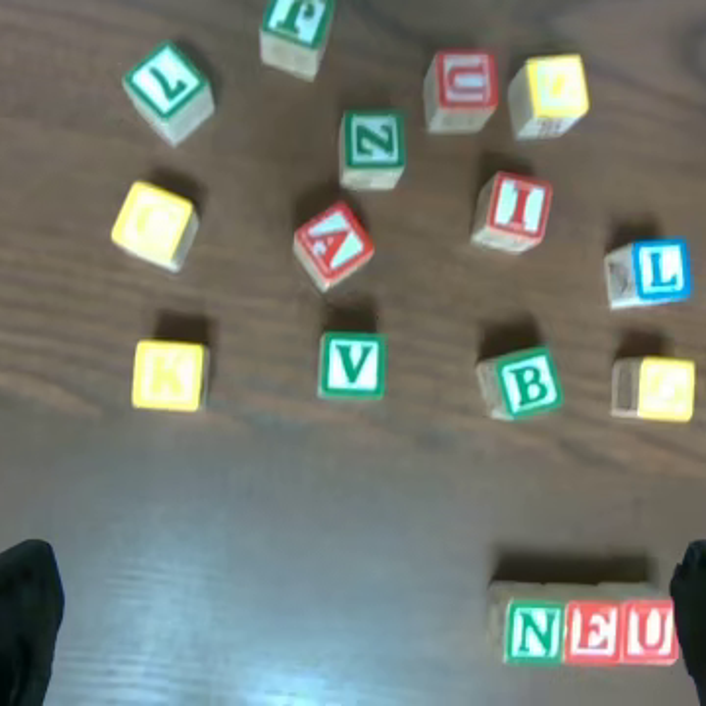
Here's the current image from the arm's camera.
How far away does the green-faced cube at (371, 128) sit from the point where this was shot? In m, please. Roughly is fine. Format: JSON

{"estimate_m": 0.31}

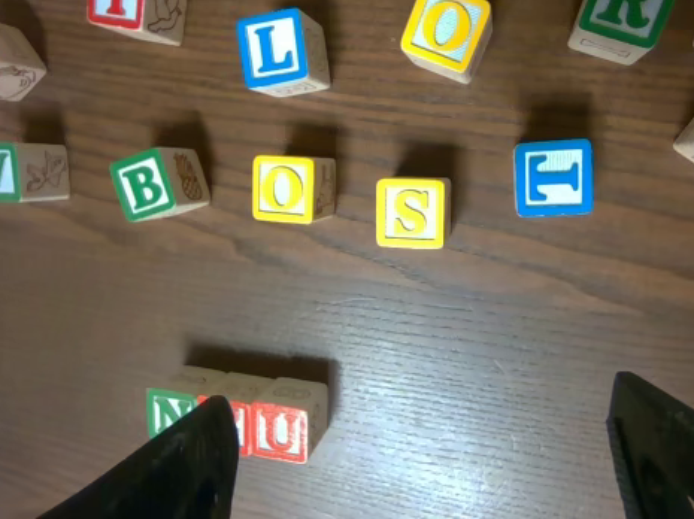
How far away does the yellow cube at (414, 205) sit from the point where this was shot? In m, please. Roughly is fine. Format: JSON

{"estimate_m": 0.21}

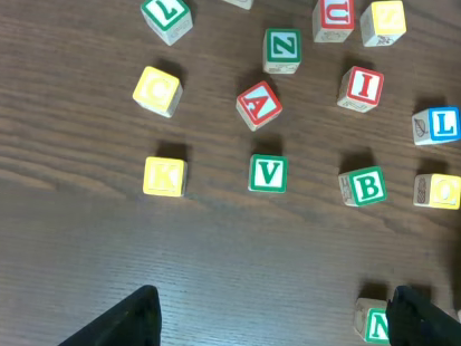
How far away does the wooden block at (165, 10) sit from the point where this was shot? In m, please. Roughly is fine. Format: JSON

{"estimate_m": 0.30}

